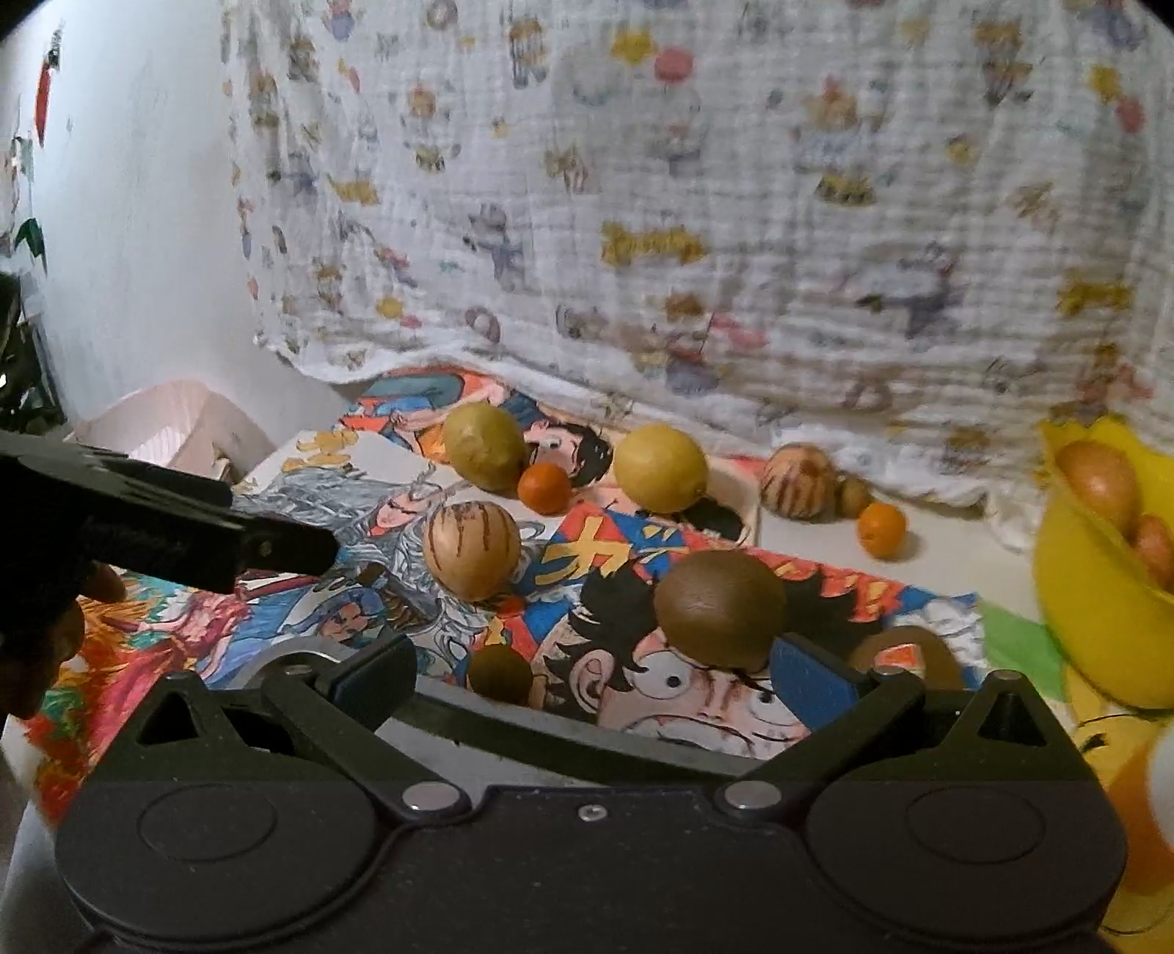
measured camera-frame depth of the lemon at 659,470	33.2 cm
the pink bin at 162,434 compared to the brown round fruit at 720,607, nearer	the brown round fruit
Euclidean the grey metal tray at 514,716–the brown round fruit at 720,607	10.2 cm
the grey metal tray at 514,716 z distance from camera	22.3 cm
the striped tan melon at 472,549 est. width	5.1 cm
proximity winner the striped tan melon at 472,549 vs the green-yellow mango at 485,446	the striped tan melon
